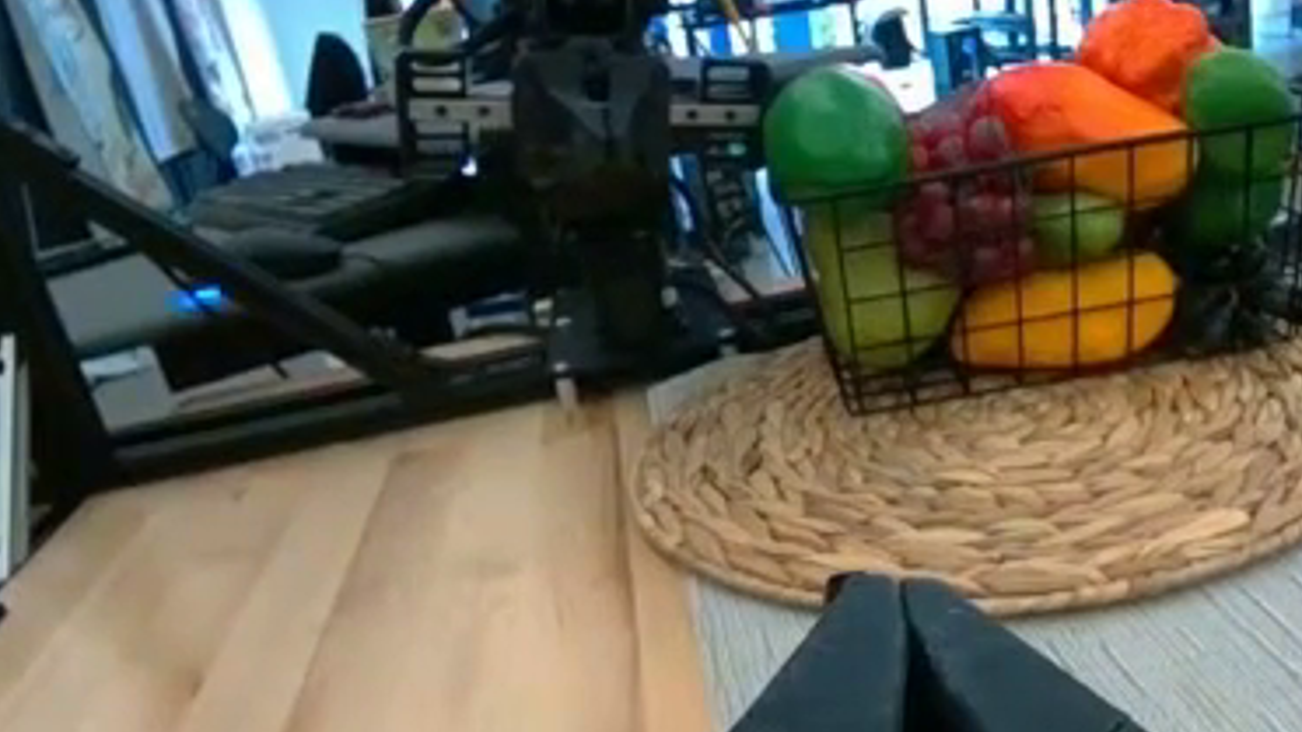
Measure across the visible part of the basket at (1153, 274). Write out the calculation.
Physical size ≈ 11.4 cm
Edge pixels: (1057, 155), (1098, 368)
Size in the image = sqrt((1098 - 1057)^2 + (368 - 155)^2) = 217 px
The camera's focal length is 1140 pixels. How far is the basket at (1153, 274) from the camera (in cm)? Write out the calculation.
Distance = focal length * physical size / size in the image = 1140 * 11.4 / 217 = 59.9 cm
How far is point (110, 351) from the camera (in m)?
0.84
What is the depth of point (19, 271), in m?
0.66
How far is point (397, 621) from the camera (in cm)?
49.8
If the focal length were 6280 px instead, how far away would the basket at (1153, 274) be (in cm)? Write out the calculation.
Distance = focal length * physical size / size in the image = 6280 * 11.4 / 217 = 329.9 cm
